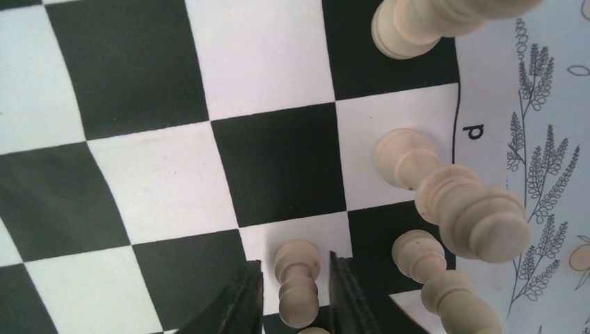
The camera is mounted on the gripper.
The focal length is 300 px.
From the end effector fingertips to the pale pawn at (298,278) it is 0.5 centimetres.
